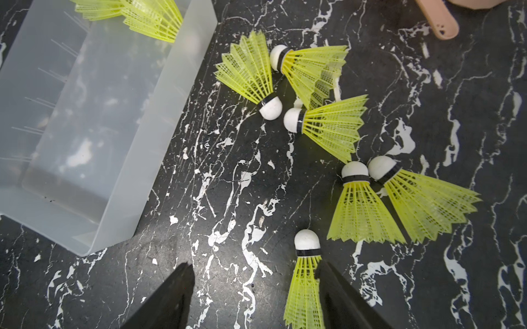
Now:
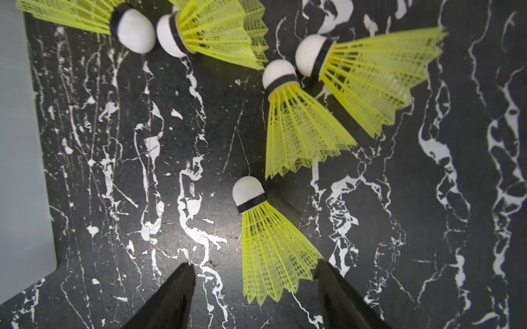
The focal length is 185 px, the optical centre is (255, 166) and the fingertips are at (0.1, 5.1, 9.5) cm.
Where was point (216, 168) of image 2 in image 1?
[285, 213]
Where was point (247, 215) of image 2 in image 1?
[301, 260]
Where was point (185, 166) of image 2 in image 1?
[263, 202]
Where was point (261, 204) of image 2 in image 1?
[315, 256]
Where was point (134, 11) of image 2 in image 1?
[277, 98]
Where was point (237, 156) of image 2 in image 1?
[304, 211]
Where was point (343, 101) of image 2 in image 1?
[397, 207]
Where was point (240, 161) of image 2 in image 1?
[304, 215]
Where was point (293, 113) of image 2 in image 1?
[366, 204]
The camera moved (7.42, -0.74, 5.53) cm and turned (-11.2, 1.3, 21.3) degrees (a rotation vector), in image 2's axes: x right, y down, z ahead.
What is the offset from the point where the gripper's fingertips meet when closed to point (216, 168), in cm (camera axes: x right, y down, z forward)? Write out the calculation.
In image 1: (285, 213)
Lens distortion: small
Without the rotation = (285, 213) rotated by (11.2, -1.3, -21.3) degrees = (288, 164)
Parallax in x = 288 - 216 = 72 px
Pixels from centre = 288 - 255 = 33 px
Depth = (focal length * move right - pixels from centre * move ahead) / parallax = (185 * 7.42 - 33 * 5.53) / 72 = (1372.7 - 182.49) / 72 = 1190.21 / 72 = 16.5 cm
Right of the camera = (x - centre x) * depth / focal length = (216 - 255) * 16.5 / 185 = -3.5 cm
Down from the camera = (y - centre y) * depth / focal length = (168 - 166) * 16.5 / 185 = 0.2 cm
From the fingertips = (right, down, depth) - fingertips = (-3.5, 0.2, 16.5) - (0.1, 5.1, 9.5) = (-3.6, -4.9, 7.0) cm
Between the fingers? no
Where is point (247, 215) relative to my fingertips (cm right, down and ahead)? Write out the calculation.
In image 1: (301, 260)
Lens distortion: small
Without the rotation = (301, 260) rotated by (11.2, -1.3, -21.3) degrees = (316, 198)
Parallax in x = 316 - 247 = 69 px
Pixels from centre = 316 - 255 = 61 px
Depth = (focal length * move right - pixels from centre * move ahead) / parallax = (185 * 7.42 - 61 * 5.53) / 69 = (1372.7 - 337.33) / 69 = 1035.37 / 69 = 15.0 cm
Right of the camera ≈ -0.7 cm
Down from the camera ≈ 3.7 cm
From the fingertips = (right, down, depth) - fingertips = (-0.7, 3.7, 15.0) - (0.1, 5.1, 9.5) = (-0.8, -1.4, 5.5) cm
Between the fingers? no
